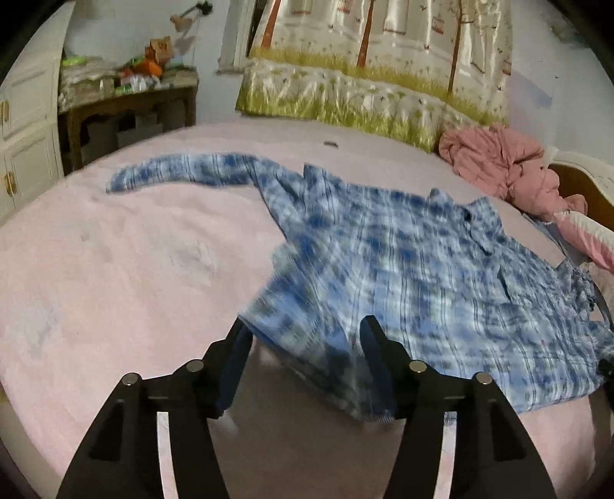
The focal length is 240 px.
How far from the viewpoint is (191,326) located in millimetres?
155

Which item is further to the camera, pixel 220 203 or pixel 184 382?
pixel 220 203

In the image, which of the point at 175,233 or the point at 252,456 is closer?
the point at 252,456

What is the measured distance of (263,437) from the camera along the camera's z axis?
0.104 meters

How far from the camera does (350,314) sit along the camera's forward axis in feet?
0.586

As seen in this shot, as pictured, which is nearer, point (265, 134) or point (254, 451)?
point (254, 451)

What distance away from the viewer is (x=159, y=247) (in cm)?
21.7

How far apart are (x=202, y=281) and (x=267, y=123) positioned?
40.89 inches

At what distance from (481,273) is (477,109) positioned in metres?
1.296

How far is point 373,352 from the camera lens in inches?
3.78

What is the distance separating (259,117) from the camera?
1141 millimetres

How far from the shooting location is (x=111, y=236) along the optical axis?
0.705 ft

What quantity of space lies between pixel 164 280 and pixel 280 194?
198 mm

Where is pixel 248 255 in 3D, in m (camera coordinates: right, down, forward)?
(-0.059, -0.003, 0.232)

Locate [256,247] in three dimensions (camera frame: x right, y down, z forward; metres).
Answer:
(-0.053, -0.012, 0.246)

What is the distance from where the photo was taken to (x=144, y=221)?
0.818 ft

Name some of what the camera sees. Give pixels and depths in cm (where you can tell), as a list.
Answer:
- printed curtain [376, 65]: 91.5 cm
- pink bed sheet [115, 276]: 17.1 cm
- cluttered wooden side table [127, 100]

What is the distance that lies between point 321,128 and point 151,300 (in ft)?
3.555
